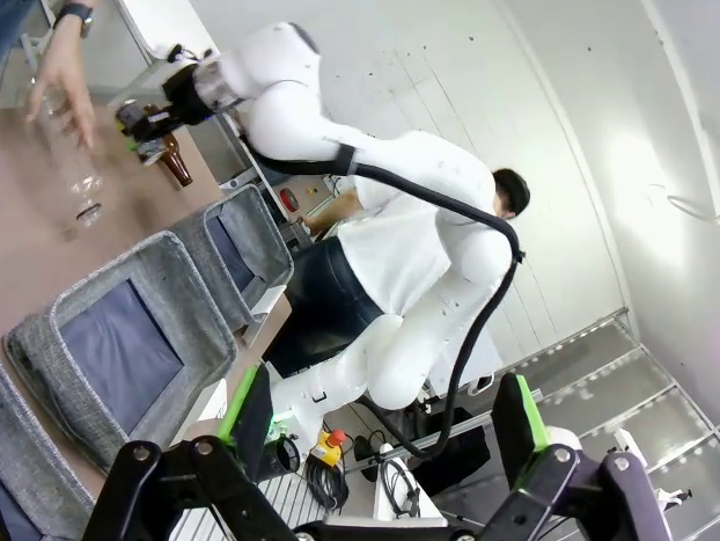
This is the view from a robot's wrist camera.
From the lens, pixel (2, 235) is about 384 millimeters away.
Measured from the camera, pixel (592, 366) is 3242 millimeters away.
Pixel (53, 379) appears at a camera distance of 326 millimeters.
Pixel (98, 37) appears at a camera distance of 1523 millimeters.
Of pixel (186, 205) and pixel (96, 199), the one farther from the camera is pixel (186, 205).
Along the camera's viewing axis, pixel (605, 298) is 3526 millimeters out.
